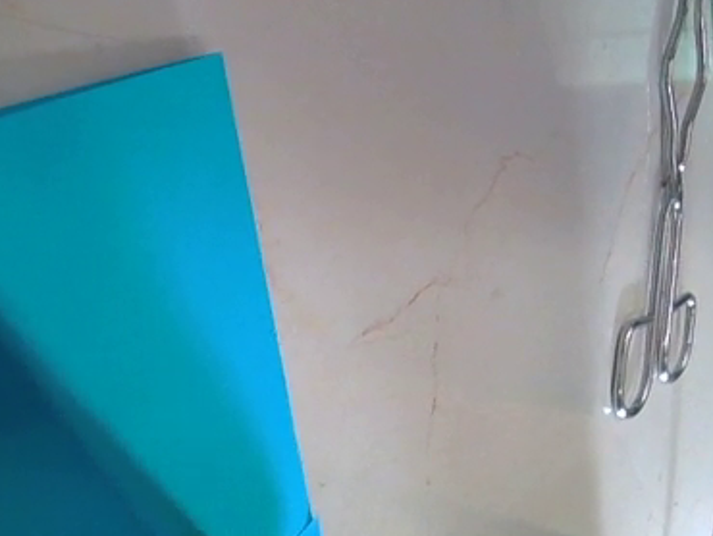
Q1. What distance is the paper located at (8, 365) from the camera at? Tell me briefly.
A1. 4.2 inches or so.

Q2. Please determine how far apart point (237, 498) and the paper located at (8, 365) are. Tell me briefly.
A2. Roughly 2.4 inches.

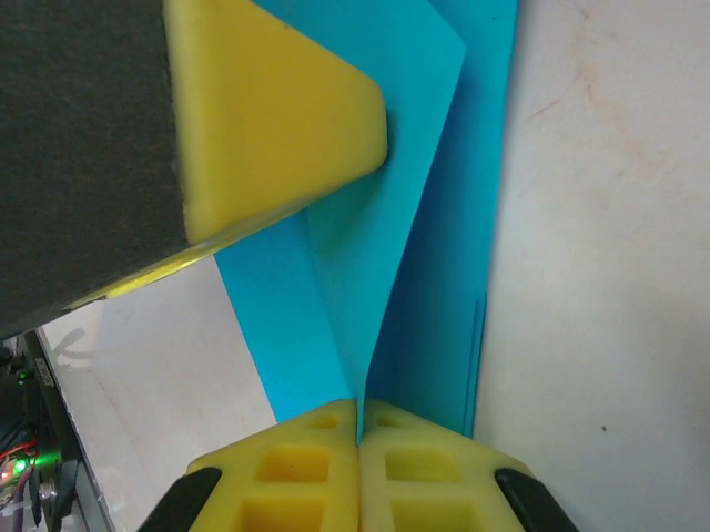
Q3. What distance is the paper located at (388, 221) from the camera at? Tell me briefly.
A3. 3.5 inches or so.

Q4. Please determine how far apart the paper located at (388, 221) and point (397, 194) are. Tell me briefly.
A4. Roughly 0.2 inches.

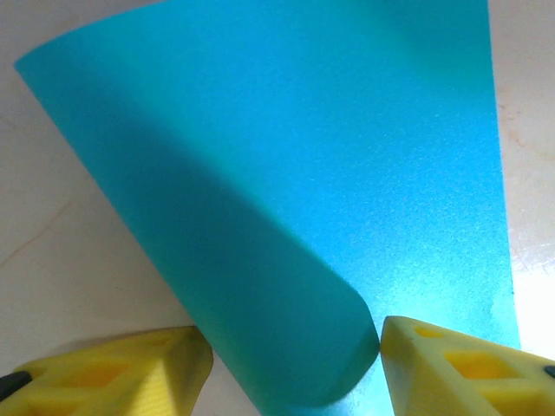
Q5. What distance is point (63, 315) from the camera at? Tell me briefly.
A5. 3.1 inches or so.

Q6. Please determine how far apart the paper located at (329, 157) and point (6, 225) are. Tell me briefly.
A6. Roughly 2.7 inches.

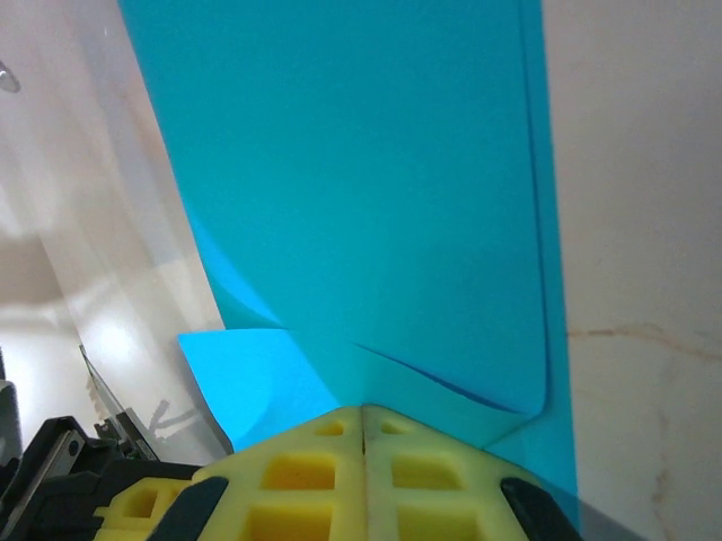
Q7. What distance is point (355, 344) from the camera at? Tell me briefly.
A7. 3.5 inches or so.

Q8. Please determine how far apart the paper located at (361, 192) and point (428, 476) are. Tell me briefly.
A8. Roughly 1.9 inches.

